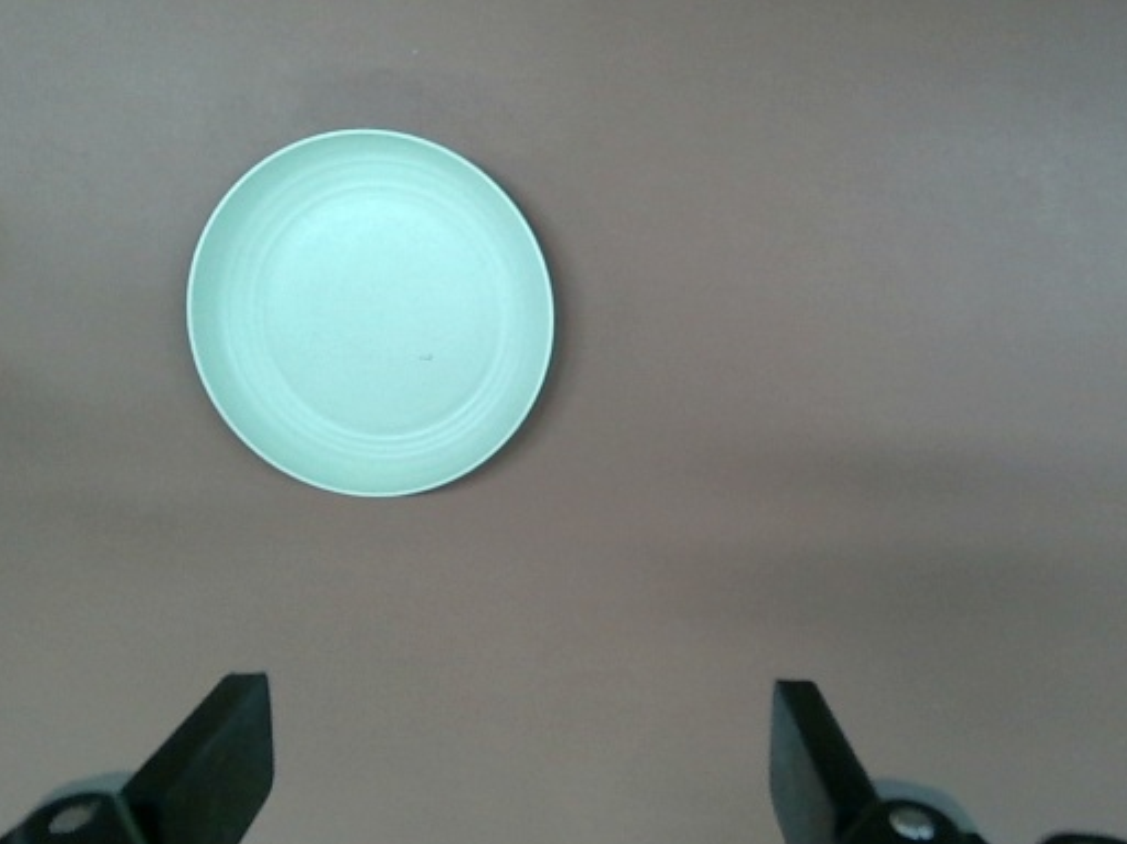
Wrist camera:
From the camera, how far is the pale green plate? 54.3 centimeters
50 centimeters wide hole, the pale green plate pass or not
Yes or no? yes
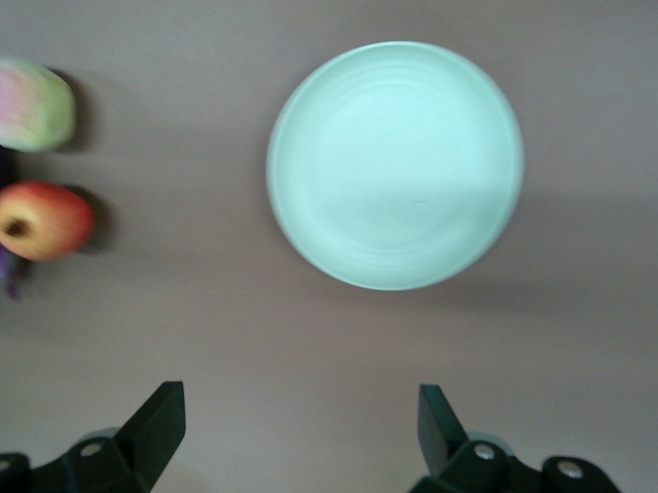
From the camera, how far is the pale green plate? 37.8 centimeters
